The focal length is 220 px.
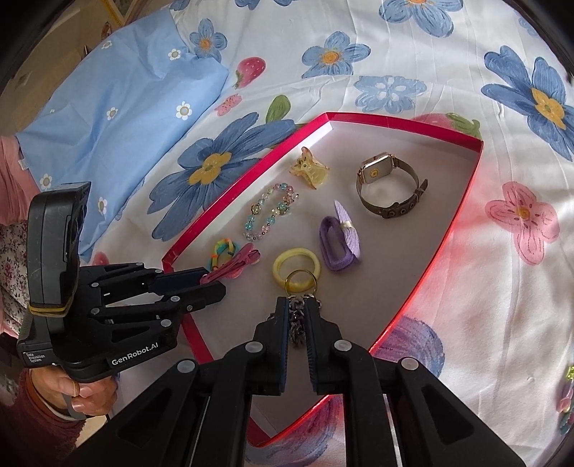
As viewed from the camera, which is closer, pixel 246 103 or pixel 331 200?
pixel 331 200

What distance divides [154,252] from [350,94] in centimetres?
37.6

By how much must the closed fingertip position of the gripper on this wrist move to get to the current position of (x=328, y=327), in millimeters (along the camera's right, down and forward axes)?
(15, 1, -35)

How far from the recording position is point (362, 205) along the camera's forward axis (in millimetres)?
181

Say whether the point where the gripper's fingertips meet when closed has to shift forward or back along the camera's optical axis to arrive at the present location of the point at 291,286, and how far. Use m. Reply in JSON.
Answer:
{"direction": "forward", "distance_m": 0.030}

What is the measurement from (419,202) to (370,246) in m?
0.059

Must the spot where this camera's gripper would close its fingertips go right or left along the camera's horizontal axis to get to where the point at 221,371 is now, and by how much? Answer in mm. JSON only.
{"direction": "left", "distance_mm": 24}

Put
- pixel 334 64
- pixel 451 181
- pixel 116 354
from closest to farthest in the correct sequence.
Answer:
pixel 116 354
pixel 451 181
pixel 334 64

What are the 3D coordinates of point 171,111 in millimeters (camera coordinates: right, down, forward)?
(-310, -344, 428)

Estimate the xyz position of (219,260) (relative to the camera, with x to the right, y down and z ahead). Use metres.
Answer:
(-0.071, 0.016, 0.209)

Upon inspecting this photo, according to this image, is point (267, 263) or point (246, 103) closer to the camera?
point (267, 263)

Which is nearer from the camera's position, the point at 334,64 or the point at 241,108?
the point at 334,64

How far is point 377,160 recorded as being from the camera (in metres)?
0.175

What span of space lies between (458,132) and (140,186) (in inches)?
23.45

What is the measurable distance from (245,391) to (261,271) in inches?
5.05

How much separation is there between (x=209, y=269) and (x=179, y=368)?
155mm

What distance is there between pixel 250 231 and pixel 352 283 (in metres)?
0.118

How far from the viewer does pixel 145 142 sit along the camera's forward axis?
1.374 feet

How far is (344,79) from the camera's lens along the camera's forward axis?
0.286 metres

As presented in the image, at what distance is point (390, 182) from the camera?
181 millimetres

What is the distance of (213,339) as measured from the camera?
0.529 feet

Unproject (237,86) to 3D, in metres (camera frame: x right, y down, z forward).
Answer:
(-0.146, -0.428, 0.469)

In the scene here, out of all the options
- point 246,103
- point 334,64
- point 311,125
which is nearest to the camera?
point 311,125

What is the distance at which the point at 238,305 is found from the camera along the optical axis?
172mm

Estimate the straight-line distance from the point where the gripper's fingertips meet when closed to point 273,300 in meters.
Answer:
0.038

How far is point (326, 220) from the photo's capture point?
0.172 metres

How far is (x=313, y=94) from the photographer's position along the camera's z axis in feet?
1.024
